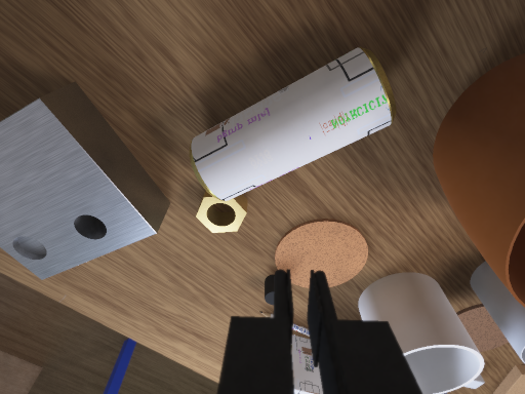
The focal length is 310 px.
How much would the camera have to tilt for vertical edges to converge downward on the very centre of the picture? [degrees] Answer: 33
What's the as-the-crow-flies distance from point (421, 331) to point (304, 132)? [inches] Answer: 8.5
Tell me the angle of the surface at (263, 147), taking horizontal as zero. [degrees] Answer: 16
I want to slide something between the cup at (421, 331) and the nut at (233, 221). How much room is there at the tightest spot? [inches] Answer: 6.7
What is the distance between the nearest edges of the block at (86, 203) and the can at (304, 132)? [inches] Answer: 2.3
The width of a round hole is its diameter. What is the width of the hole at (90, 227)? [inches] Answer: 1.0
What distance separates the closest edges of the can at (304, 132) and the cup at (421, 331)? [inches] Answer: 7.2
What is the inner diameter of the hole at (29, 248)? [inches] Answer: 1.0
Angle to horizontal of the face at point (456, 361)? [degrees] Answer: 90
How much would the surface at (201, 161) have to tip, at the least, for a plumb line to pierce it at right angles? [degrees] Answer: 38
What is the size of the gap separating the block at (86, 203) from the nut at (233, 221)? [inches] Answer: 1.1
